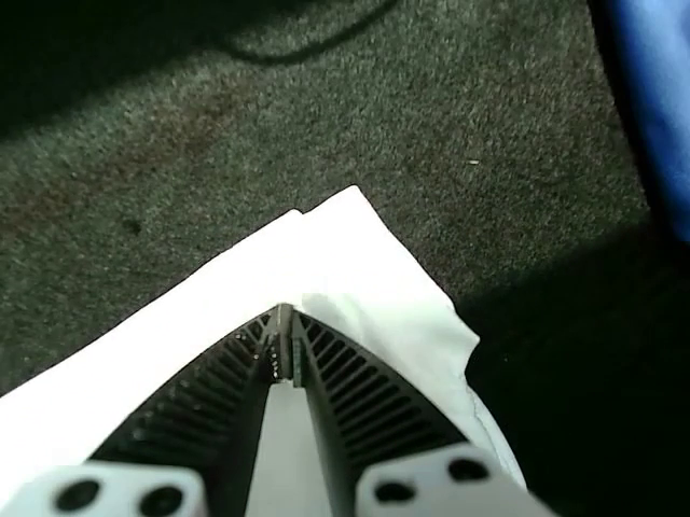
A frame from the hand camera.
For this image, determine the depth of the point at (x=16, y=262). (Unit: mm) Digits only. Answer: 120
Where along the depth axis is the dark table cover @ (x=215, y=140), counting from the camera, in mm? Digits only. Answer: 120
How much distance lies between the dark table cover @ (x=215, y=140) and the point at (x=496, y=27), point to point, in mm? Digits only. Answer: 75
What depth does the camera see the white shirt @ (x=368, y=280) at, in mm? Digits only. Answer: 129
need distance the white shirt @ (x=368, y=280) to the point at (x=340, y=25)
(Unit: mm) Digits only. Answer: 64
